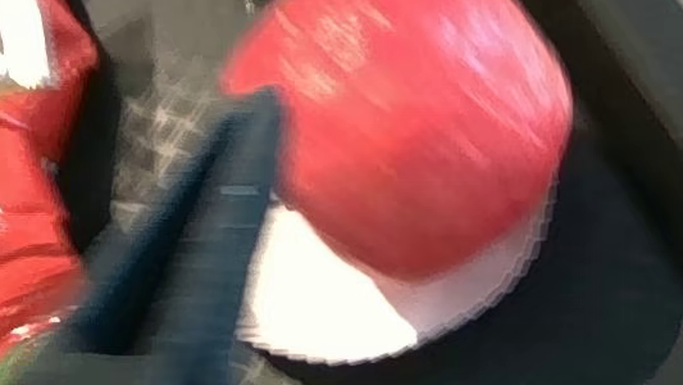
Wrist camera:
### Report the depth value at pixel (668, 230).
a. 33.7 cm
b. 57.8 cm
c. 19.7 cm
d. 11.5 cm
c.

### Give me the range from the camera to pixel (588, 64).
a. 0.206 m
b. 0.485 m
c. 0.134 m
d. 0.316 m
a.

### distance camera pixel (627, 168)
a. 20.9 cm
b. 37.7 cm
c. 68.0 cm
a.

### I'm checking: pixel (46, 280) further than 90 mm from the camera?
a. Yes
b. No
a.

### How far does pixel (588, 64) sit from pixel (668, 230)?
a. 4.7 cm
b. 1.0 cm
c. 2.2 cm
a.

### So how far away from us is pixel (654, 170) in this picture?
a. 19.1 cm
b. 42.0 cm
a.

